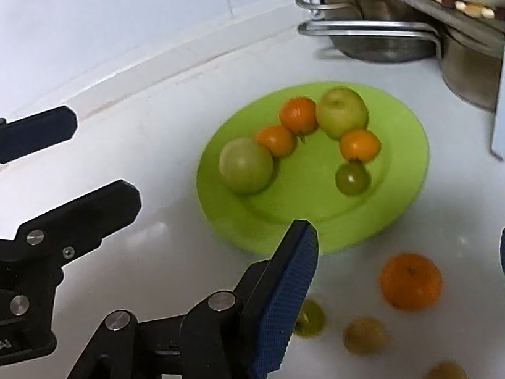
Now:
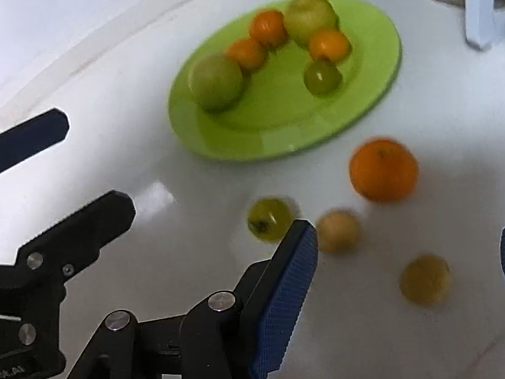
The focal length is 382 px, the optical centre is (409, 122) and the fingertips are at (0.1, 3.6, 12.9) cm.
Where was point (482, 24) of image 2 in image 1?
out of view
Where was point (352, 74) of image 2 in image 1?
[381, 176]
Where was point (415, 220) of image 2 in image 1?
[437, 327]
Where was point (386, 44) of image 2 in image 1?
[414, 148]
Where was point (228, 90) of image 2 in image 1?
[259, 178]
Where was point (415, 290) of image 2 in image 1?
out of view
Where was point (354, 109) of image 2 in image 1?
[381, 212]
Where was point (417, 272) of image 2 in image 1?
[438, 376]
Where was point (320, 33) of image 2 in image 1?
[352, 132]
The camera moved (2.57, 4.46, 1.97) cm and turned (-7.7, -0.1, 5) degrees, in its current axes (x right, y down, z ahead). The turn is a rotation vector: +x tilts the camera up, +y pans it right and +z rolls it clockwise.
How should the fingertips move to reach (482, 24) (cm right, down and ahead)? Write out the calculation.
Same point in image 1: out of view, so can't triangulate
Estimated depth ≈ 30.1 cm
Right of the camera ≈ 6.0 cm
Down from the camera ≈ -8.1 cm
Offset = (right, down, depth) − fingertips = (6.0, -8.1, 30.1) − (0.1, 3.6, 12.9) = (5.9, -11.7, 17.2) cm
Between the fingers? no
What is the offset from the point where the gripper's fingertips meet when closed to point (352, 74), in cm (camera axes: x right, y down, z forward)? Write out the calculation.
Same point in image 1: (381, 176)
Lens distortion: small
Without the rotation = (381, 176) rotated by (7.7, 0.1, -5) degrees = (384, 127)
Disparity in y = 127 − 74 = 53 px
Pixels from centre = 127 − 122 = 5 px
Depth = (focal length × move down − pixels from centre × move ahead) / disparity = (382 × 4.46 − 5 × 1.97) / 53 = (1703.72 − 9.85) / 53 = 1693.87 / 53 = 32.0 cm
Right of the camera = (x − centre x) × depth / focal length = (352 − 409) × 32.0 / 382 = -4.8 cm
Down from the camera = (y − centre y) × depth / focal length = (74 − 122) × 32.0 / 382 = -4.0 cm
Offset = (right, down, depth) − fingertips = (-4.8, -4.0, 32.0) − (0.1, 3.6, 12.9) = (-4.9, -7.6, 19.1) cm
Between the fingers? no
